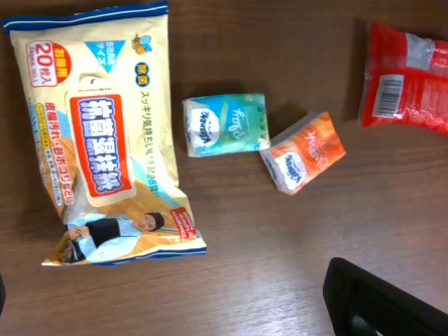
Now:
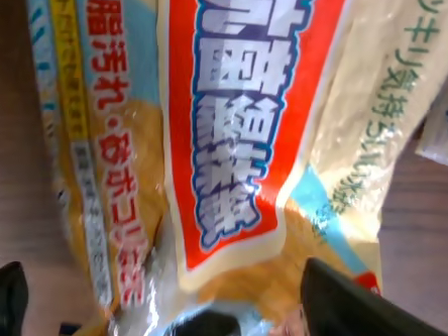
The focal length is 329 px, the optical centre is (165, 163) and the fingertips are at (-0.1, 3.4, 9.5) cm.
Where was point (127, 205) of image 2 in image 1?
[63, 168]
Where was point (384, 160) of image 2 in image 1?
[154, 150]
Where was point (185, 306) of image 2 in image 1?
[92, 210]
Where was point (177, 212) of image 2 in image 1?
[83, 175]
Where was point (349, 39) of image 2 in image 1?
[127, 114]
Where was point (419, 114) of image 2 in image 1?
[158, 132]
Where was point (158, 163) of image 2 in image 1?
[73, 158]
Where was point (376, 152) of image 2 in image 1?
[151, 148]
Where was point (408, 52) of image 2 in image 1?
[146, 115]
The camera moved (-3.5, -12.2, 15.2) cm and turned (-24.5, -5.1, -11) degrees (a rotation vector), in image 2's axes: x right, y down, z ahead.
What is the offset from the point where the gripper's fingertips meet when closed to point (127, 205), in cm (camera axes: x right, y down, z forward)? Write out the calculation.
In image 1: (63, 168)
Lens distortion: small
Corrected for the turn = (63, 168) rotated by (24.5, 5.1, 11) degrees = (101, 2)
Disparity in y = 2 - 205 = -203 px
Pixels from centre = 2 - 163 = -161 px
Depth = (focal length * move down - pixels from centre * move ahead) / disparity = (329 * (-12.2) - (-161) * 15.2) / (-203) = (-4013.8 - (-2447.2)) / (-203) = -1566.6 / (-203) = 7.7 cm
Right of the camera = (x - centre x) * depth / focal length = (127 - 165) * 7.7 / 329 = -0.9 cm
Down from the camera = (y - centre y) * depth / focal length = (205 - 163) * 7.7 / 329 = 1.0 cm
Offset = (right, down, depth) - fingertips = (-0.9, 1.0, 7.7) - (-0.1, 3.4, 9.5) = (-0.8, -2.4, -1.8) cm
Between the fingers? no
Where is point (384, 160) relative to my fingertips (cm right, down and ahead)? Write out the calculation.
In image 1: (154, 150)
Lens distortion: small
Corrected for the turn = (154, 150) rotated by (24.5, 5.1, 11) degrees = (202, -1)
Disparity in x = 202 - 384 = -182 px
Pixels from centre = 202 - 165 = 37 px
Depth = (focal length * move right - pixels from centre * move ahead) / disparity = (329 * (-3.5) - 37 * 15.2) / (-182) = (-1151.5 - 562.4) / (-182) = -1713.9 / (-182) = 9.4 cm
Right of the camera = (x - centre x) * depth / focal length = (384 - 165) * 9.4 / 329 = 6.3 cm
Down from the camera = (y - centre y) * depth / focal length = (160 - 163) * 9.4 / 329 = -0.1 cm
Offset = (right, down, depth) - fingertips = (6.3, -0.1, 9.4) - (-0.1, 3.4, 9.5) = (6.4, -3.5, -0.1) cm
Between the fingers? no
